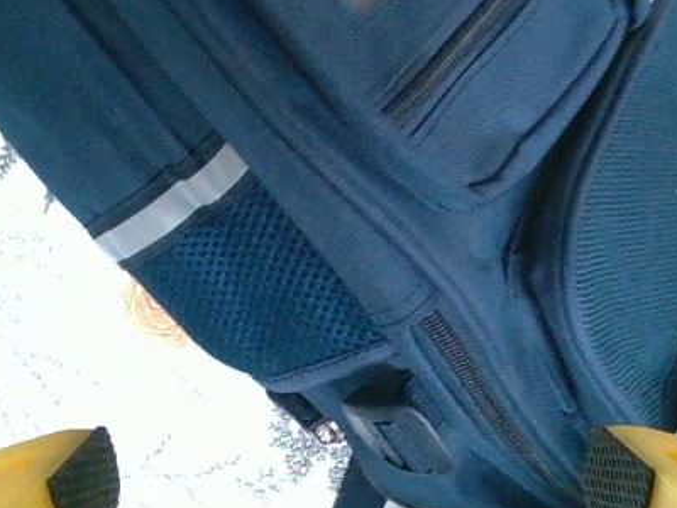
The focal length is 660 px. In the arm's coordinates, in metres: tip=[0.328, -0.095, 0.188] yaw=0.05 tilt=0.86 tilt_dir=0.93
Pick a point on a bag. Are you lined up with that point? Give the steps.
Bag: at (385, 85)
Spot straight below the gripper: (61, 389)
Offset right in the image ≈ 0.049 m
Offset up in the image ≈ 0.082 m
Image right, in the arm's axes = (cos(yaw), sin(yaw)) = (cos(0.05), sin(0.05)) = (0.999, 0.050)
Image up, in the arm's axes = (-sin(yaw), cos(yaw)) = (-0.050, 0.999)
Move = offset right * image right + offset up * image up = 0.049 * (0.999, 0.050) + 0.082 * (-0.050, 0.999) = (0.045, 0.084) m
Target = tip + move = (0.328, -0.095) + (0.045, 0.084) = (0.373, -0.011) m
Distance to move = sqrt(0.045^2 + 0.084^2) = 0.095 m
Lined up (within 0.02 m)? 0.095 >= 0.02, so no
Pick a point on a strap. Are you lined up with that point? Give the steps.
Strap: at (357, 505)
Spot straight below the gripper: (61, 389)
Offset right in the image ≈ 0.127 m
Offset up in the image ≈ -0.057 m
Image right, in the arm's axes = (cos(yaw), sin(yaw)) = (cos(0.05), sin(0.05)) = (0.999, 0.050)
Image up, in the arm's axes = (-sin(yaw), cos(yaw)) = (-0.050, 0.999)
Move = offset right * image right + offset up * image up = 0.127 * (0.999, 0.050) + (-0.057) * (-0.050, 0.999) = (0.130, -0.051) m
Target = tip + move = (0.328, -0.095) + (0.130, -0.051) = (0.458, -0.146) m
Distance to move = sqrt(0.130^2 + (-0.051)^2) = 0.140 m
Lined up (within 0.02 m)? 0.140 >= 0.02, so no
